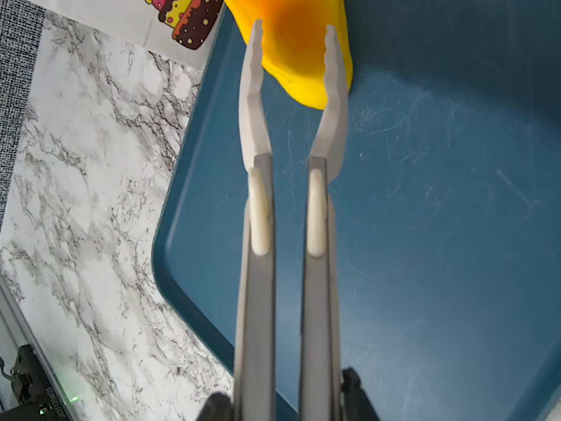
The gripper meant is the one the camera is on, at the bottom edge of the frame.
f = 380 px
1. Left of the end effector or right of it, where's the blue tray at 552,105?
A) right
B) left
A
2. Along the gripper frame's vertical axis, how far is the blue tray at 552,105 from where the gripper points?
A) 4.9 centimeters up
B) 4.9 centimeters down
A
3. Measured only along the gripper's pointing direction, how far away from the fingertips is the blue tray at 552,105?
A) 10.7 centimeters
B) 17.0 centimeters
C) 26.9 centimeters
A
